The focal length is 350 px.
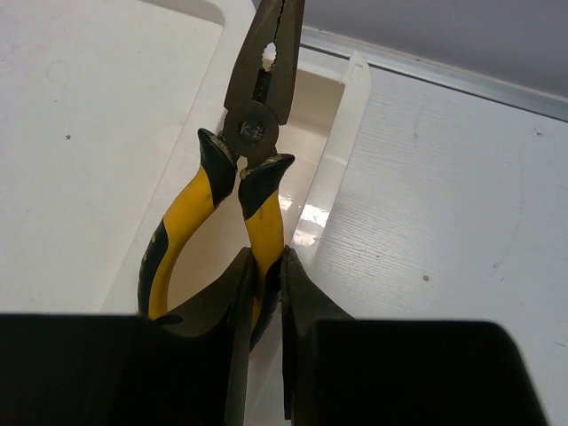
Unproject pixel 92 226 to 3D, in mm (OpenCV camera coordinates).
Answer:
(-93, 4, 167)

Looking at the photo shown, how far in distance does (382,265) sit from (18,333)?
0.375 meters

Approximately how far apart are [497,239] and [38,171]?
0.409m

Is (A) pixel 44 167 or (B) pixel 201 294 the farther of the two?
(A) pixel 44 167

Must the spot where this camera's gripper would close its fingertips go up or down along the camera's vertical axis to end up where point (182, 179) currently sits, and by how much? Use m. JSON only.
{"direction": "up", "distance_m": 0.034}

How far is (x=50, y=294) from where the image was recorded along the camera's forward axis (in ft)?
0.537

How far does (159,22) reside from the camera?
0.591 ft

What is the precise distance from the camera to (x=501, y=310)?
14.20 inches

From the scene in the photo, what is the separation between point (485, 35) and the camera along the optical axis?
1.177ft

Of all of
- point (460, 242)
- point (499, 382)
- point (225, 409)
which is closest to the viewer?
point (499, 382)

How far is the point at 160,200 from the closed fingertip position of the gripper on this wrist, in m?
0.056

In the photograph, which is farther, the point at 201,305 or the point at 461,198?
the point at 461,198

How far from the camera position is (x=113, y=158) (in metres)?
0.171

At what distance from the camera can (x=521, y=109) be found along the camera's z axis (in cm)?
39.7

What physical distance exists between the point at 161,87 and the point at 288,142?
0.104 meters

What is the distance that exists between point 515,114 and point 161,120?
15.66 inches

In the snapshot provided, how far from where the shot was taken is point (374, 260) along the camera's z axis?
1.255ft

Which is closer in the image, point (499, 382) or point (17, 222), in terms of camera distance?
point (499, 382)

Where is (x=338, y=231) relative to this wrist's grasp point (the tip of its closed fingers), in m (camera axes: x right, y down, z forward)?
(0.067, -0.002, 0.243)

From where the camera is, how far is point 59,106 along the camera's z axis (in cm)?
17.8

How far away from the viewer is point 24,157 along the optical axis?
0.176m

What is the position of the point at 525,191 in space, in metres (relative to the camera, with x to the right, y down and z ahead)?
(0.265, -0.030, 0.377)

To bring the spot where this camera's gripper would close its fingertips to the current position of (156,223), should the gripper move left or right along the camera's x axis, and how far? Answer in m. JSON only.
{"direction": "left", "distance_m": 0.051}

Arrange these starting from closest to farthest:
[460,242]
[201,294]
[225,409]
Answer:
1. [225,409]
2. [201,294]
3. [460,242]

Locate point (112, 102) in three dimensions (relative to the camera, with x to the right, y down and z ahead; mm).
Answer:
(-88, -59, 176)

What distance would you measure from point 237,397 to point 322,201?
0.356ft

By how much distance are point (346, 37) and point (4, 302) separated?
436mm
